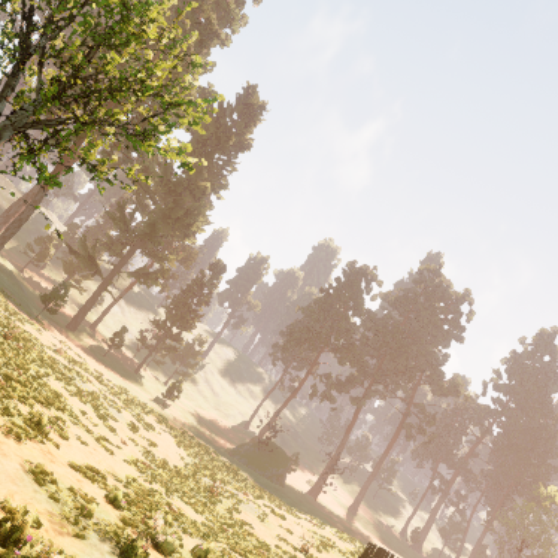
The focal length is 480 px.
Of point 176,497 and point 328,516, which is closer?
point 176,497

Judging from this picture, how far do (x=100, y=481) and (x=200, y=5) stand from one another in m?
43.5

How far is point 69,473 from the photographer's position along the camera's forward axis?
433 inches

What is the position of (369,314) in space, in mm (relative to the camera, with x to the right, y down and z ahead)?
(12620, 5111, 66414)

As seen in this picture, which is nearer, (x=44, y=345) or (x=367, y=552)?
(x=367, y=552)

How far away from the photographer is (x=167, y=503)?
51.3ft

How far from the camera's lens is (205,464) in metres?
29.2

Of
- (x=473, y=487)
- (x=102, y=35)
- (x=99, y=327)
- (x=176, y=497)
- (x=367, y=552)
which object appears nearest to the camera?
(x=102, y=35)

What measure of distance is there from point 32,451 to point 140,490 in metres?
5.35

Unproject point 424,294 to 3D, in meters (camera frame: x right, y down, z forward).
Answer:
(20.40, 2.42, 66.76)

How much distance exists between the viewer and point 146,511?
12376 millimetres

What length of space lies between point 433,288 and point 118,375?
145 feet

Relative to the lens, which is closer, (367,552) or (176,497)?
(176,497)

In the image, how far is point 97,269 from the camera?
157 ft

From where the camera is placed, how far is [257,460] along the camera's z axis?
48.4m

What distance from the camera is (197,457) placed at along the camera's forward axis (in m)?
30.3

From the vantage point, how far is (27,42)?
9692 mm

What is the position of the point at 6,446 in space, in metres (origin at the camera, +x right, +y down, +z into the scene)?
(-5.63, 3.50, 9.75)

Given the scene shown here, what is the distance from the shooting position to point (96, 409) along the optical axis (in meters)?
23.5

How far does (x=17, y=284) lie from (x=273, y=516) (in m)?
33.3

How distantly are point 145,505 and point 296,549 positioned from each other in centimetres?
1003

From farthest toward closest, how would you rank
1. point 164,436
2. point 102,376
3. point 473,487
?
point 473,487, point 102,376, point 164,436

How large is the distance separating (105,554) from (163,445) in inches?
768
